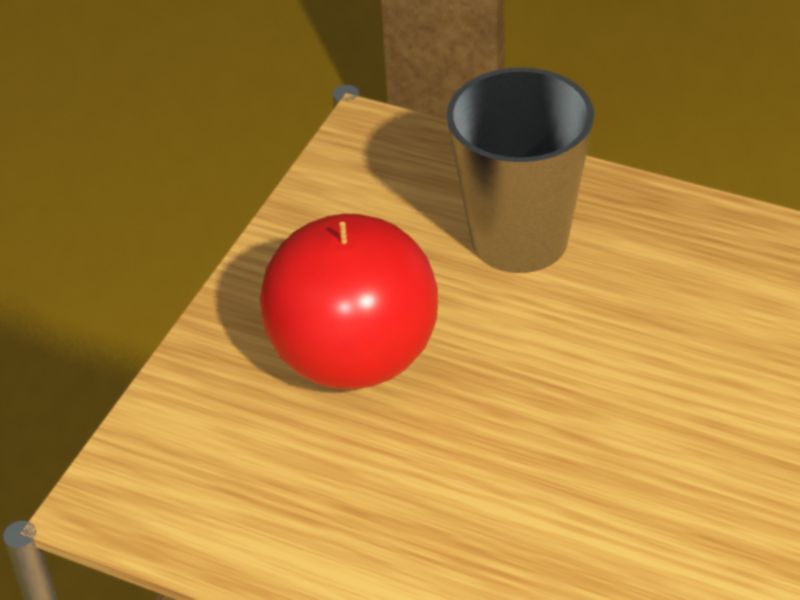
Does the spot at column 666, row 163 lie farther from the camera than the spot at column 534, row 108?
yes

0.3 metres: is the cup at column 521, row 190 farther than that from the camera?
yes

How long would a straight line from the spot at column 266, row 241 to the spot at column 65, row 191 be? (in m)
It's about 1.90 metres.

